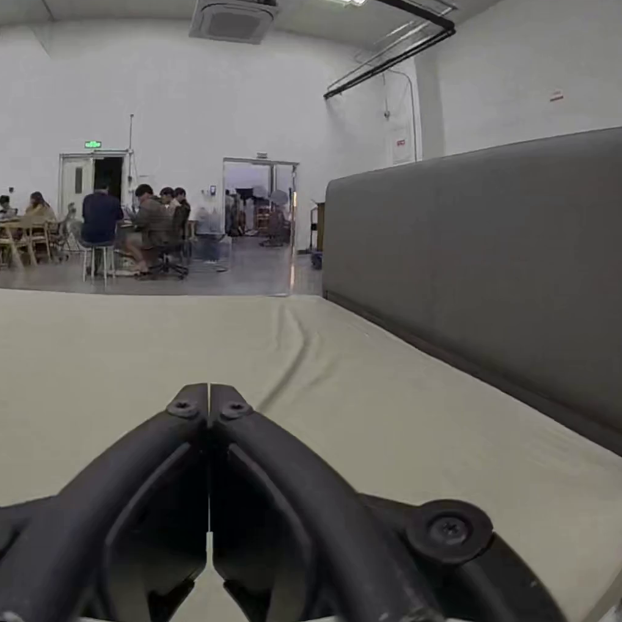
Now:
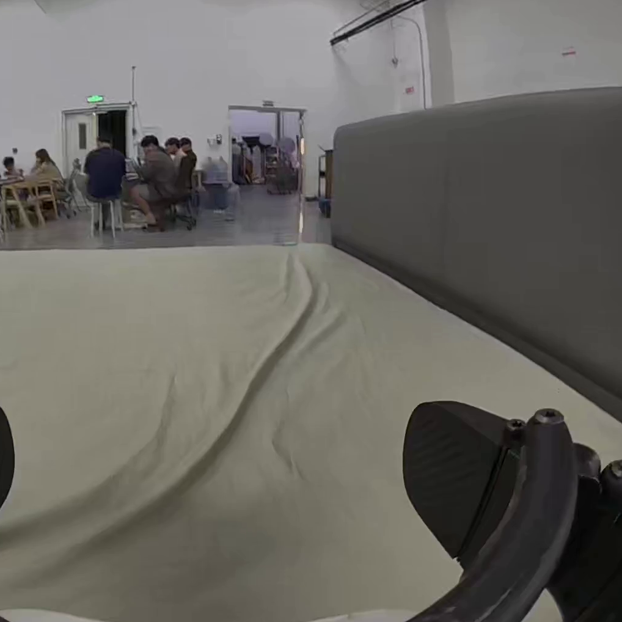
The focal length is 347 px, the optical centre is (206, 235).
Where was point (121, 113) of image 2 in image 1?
[118, 160]
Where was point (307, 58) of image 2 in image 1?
[301, 112]
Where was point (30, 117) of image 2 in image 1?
[28, 158]
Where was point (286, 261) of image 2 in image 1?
[278, 311]
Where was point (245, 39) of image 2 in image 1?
[241, 92]
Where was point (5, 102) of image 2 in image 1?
[4, 141]
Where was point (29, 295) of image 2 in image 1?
[23, 333]
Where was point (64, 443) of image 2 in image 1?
[58, 477]
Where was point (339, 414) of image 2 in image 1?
[330, 455]
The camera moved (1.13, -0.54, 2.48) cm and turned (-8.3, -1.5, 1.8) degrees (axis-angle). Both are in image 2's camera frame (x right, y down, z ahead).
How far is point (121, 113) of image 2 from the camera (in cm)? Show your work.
Same point in image 1: (118, 160)
Lens distortion: too large to triangulate
Depth ≈ 680.2 cm
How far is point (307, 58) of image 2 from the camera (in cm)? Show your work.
Same point in image 1: (301, 112)
Lens distortion: too large to triangulate
Depth ≈ 701.4 cm
